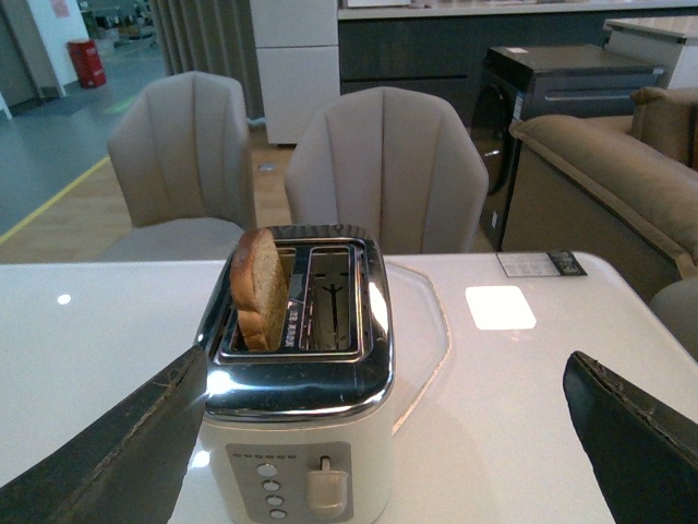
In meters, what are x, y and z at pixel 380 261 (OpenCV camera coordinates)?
(0.030, -0.005, 0.417)

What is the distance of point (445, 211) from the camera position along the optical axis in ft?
3.619

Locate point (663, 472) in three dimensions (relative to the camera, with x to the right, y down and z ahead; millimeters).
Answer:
(53, 34, 72)

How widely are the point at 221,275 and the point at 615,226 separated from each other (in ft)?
3.810

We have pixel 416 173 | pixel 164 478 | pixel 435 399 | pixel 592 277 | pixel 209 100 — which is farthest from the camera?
pixel 209 100

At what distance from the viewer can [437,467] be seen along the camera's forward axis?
0.438m

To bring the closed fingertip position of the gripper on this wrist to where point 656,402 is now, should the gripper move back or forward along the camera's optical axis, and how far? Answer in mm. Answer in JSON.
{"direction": "back", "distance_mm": 20}

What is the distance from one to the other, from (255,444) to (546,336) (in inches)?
18.06

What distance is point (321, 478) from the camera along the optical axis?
0.285 metres

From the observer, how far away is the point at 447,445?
0.458 m

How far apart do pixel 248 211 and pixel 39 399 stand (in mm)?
966

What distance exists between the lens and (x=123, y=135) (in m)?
1.325

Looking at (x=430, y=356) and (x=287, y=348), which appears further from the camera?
(x=430, y=356)

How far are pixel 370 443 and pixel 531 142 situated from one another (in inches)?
63.21

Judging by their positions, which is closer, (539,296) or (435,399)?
(435,399)

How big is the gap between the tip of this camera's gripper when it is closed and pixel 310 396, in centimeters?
19.1

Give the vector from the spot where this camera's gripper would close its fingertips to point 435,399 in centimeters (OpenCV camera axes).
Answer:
(9.4, 13.2, 40.8)

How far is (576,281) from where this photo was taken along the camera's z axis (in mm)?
700

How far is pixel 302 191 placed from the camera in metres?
1.051

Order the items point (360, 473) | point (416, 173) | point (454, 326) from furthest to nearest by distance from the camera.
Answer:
1. point (416, 173)
2. point (454, 326)
3. point (360, 473)

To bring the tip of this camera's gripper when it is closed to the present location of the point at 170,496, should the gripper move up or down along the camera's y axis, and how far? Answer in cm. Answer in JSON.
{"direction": "down", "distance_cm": 2.2}

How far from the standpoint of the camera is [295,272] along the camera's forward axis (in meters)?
0.407

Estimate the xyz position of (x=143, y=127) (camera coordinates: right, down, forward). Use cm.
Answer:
(-64.4, -43.8, 135.0)

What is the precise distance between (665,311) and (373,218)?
0.715 m

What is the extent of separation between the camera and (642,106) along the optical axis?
58.24 inches

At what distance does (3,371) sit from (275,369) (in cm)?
48.3

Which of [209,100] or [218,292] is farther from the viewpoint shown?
[209,100]
